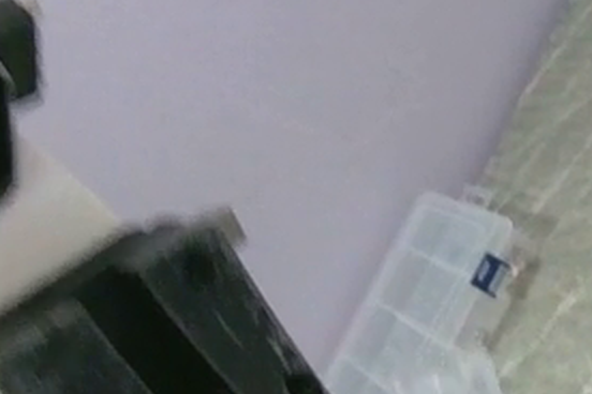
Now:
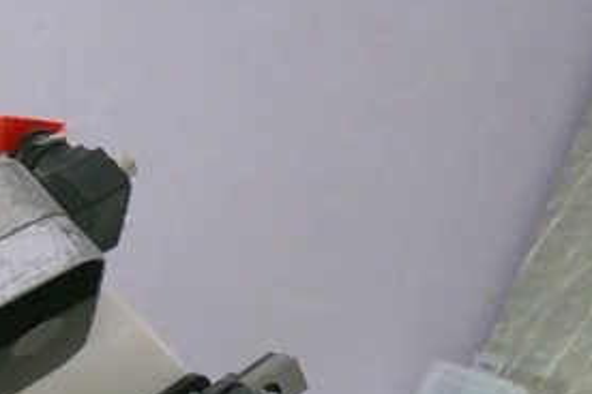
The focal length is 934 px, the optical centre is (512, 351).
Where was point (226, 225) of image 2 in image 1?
[208, 34]
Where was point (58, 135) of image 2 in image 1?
moved
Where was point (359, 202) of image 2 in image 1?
[351, 19]
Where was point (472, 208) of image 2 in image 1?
[472, 35]
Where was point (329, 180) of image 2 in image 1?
out of view
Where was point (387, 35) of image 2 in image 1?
out of view
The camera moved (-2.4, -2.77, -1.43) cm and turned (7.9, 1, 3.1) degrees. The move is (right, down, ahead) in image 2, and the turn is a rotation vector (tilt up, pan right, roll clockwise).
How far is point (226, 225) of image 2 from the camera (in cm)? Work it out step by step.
In image 1: (208, 34)
Lens distortion: small
With the camera's turn undone = (208, 34) rotated by (-7.9, -1, -3.1) degrees = (188, 187)
Shift in x = 188 - 226 = -38 px
Pixels from centre = 188 - 512 = -324 px
Depth = (focal length * move right - pixels from centre * move ahead) / shift = (934 * (-2.4) - (-324) * (-1.43)) / (-38) = (-2241.6 - 463.32) / (-38) = -2704.92 / (-38) = 71.2 cm
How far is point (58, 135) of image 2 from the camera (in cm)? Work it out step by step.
In image 1: it moved, so can't triangulate
Estimated depth ~ 16.9 cm
